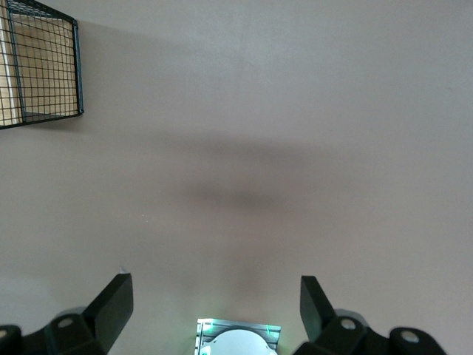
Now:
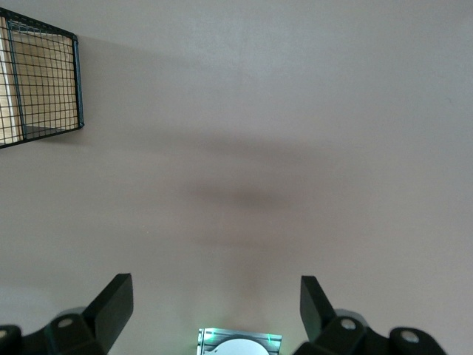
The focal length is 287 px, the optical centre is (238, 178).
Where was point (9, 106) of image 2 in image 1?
[8, 87]
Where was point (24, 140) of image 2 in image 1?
[24, 122]
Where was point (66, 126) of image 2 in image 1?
[66, 112]
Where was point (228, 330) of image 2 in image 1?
[227, 321]
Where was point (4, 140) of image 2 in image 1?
[3, 122]
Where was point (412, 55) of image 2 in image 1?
[414, 43]
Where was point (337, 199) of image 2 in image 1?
[337, 189]
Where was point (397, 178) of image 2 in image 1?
[398, 168]
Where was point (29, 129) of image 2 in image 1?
[28, 112]
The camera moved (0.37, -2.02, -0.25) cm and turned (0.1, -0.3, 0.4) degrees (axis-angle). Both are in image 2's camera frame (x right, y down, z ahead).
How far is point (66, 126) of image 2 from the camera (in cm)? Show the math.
Same point in image 1: (66, 112)
Lens distortion: small
Corrected for the turn = (66, 112) rotated by (-0.1, 0.3, -0.4) degrees = (68, 114)
Shift in y = 114 − 126 = -12 px
Pixels from centre = 114 − 178 = -64 px
Depth = (focal length × move down − pixels from centre × move ahead) / shift = (287 × (-2.02) − (-64) × (-0.25)) / (-12) = (-579.74 − 16) / (-12) = -595.74 / (-12) = 49.6 cm
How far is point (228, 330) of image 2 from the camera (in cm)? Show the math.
Same point in image 1: (227, 321)
Lens distortion: small
Corrected for the turn = (227, 321) rotated by (-0.1, 0.3, -0.4) degrees = (229, 322)
Shift in y = 322 − 330 = -8 px, too small to triangulate
Estimated depth ≈ 66.3 cm
